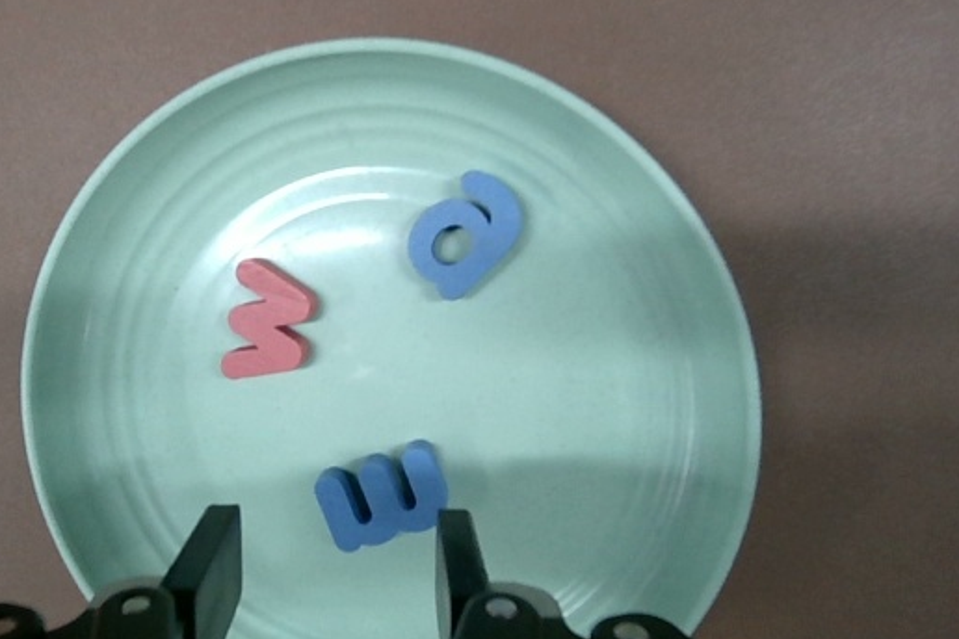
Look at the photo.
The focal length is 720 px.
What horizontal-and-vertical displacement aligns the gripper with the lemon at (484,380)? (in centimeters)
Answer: I can't answer that: there isn't a lemon in the photo.
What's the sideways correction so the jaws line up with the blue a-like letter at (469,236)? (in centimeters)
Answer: Something like 3.5 centimetres right.
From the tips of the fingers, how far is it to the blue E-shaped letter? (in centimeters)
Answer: It's 4.8 centimetres.
